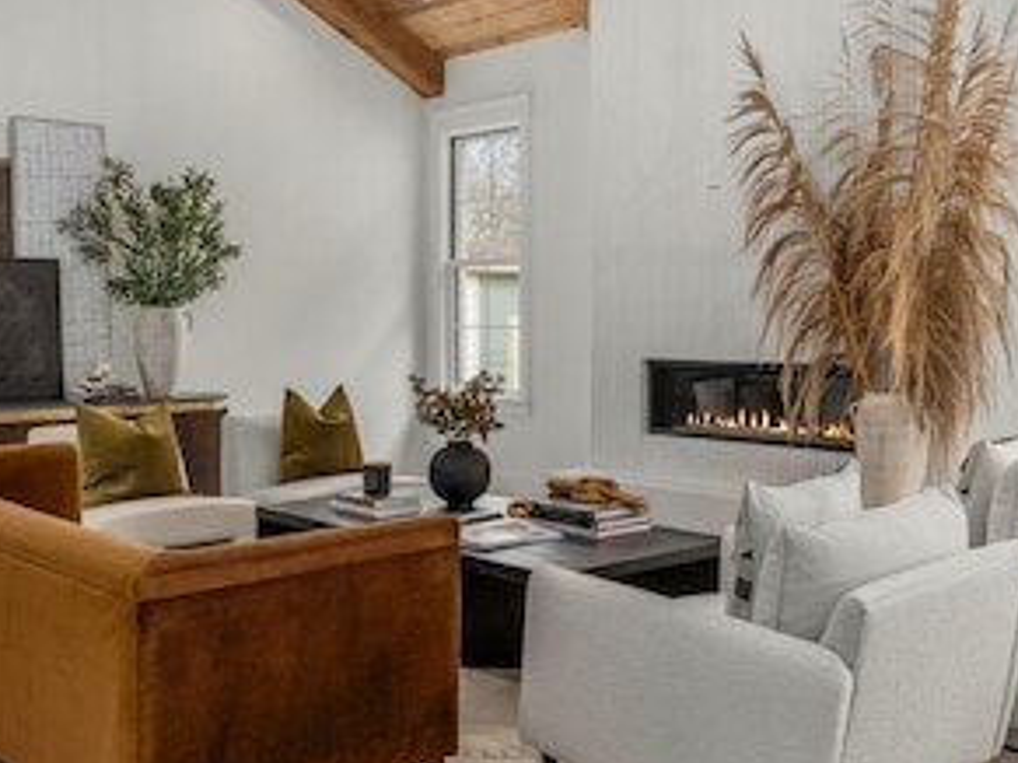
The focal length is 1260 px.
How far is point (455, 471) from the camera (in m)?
4.438
